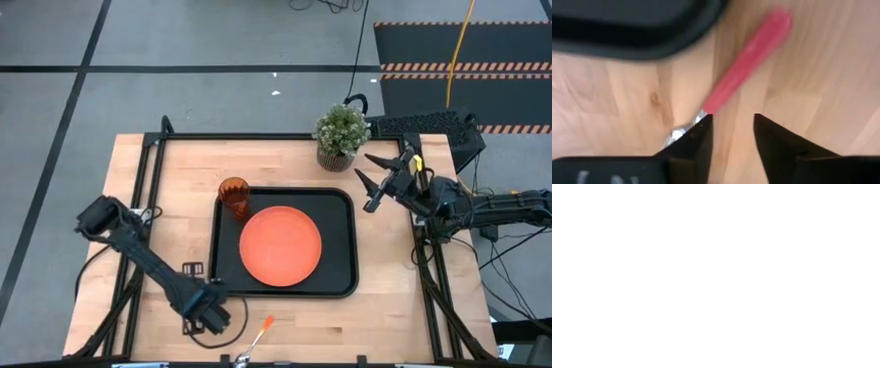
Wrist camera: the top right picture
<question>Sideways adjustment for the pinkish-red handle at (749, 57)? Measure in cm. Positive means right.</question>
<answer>+1.3</answer>
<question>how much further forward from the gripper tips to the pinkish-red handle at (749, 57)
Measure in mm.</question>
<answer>24</answer>
